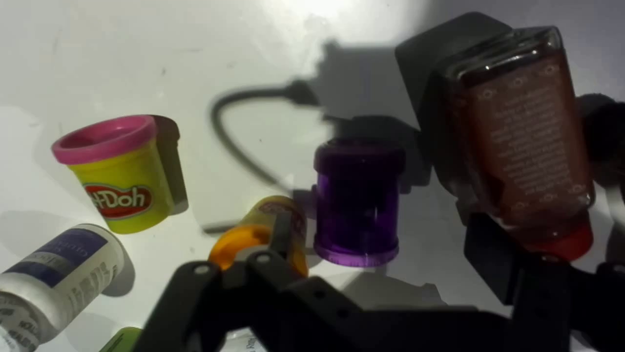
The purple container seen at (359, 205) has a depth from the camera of 171 mm.
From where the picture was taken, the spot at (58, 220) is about 251 mm away.
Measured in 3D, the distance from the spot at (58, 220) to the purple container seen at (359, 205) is 216 mm.
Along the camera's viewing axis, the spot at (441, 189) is 208 mm out.
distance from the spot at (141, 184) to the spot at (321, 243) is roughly 100 mm
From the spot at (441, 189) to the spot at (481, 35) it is 83 mm.
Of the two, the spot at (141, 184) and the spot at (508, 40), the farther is the spot at (141, 184).
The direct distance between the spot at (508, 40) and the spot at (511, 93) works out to 26 mm.
